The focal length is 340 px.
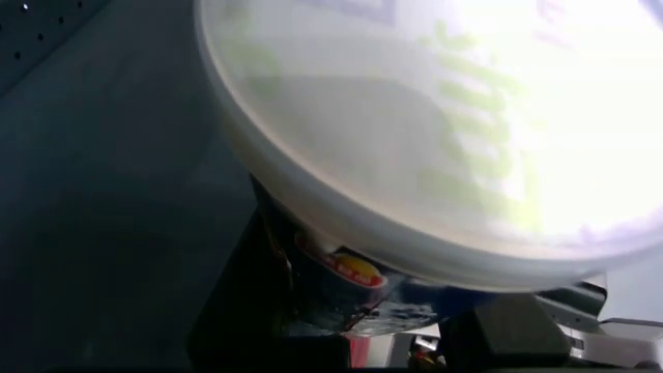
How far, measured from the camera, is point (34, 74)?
0.898ft

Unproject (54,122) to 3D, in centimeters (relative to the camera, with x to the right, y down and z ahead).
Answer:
(-20.6, -5.2, 25.4)

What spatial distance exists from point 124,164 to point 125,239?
6.0 cm

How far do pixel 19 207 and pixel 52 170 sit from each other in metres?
0.031

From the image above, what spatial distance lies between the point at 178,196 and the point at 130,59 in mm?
148

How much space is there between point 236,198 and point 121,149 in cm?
9.4

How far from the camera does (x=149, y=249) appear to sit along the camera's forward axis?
0.222 m

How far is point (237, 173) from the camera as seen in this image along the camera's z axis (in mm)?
260

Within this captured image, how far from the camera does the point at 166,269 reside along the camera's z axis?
0.218 meters

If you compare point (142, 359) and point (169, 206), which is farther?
point (169, 206)

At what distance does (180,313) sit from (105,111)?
0.566 feet

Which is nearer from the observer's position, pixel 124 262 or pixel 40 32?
pixel 124 262

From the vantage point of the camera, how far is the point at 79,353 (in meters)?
0.190

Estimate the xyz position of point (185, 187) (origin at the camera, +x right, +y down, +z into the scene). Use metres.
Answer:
(-0.104, -0.004, 0.248)

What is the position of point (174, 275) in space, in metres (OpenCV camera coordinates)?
(-0.099, 0.053, 0.218)

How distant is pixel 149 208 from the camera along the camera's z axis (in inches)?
9.27

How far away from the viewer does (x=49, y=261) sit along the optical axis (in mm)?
209

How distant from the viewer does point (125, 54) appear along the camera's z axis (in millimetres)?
301

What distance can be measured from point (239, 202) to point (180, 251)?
51mm

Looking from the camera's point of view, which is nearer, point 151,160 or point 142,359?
point 142,359

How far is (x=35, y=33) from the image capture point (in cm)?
27.0
